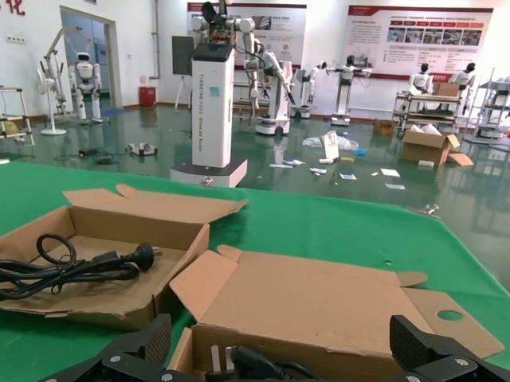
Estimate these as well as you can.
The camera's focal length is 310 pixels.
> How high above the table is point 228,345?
3.6 cm.
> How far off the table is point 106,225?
2.2 cm.
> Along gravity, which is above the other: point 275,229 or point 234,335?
Point 234,335.
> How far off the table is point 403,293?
2.4 cm.
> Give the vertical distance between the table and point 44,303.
0.0 cm.
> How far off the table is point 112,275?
1.8 cm.
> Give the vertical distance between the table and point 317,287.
2.5 cm.
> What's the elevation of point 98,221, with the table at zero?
2.7 cm.
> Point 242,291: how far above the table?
3.1 cm.
